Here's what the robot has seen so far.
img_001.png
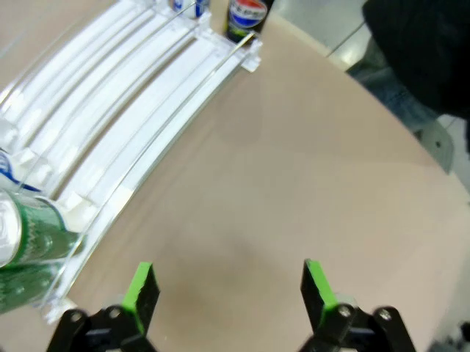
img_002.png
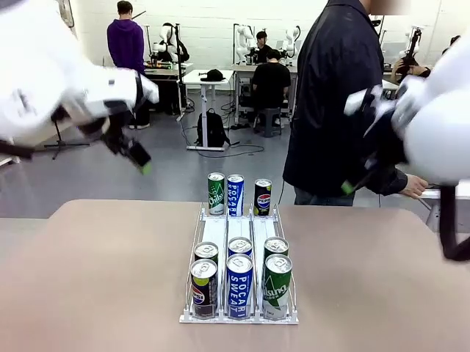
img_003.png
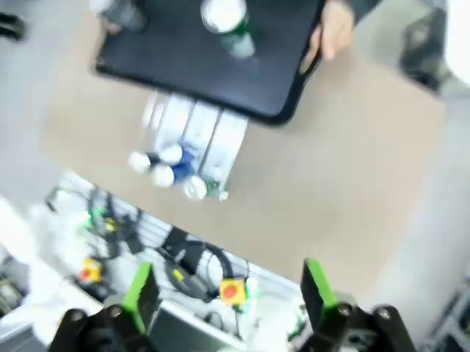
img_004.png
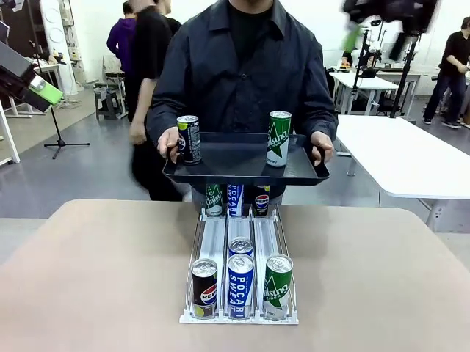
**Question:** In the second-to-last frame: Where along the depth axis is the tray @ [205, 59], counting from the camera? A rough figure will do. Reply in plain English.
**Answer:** Estimated at 42 cm.

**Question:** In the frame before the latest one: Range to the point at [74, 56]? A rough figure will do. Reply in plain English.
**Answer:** Around 71 cm.

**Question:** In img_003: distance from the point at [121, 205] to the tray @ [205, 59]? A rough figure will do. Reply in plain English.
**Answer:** roughly 67 cm

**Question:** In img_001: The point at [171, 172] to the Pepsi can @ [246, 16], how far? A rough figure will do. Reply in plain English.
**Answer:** Close to 20 cm.

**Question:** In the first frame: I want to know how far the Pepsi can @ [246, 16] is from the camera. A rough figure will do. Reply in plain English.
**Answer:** It's 27 cm away.

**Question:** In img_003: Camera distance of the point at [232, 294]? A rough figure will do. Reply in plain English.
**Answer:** It's about 75 cm away.

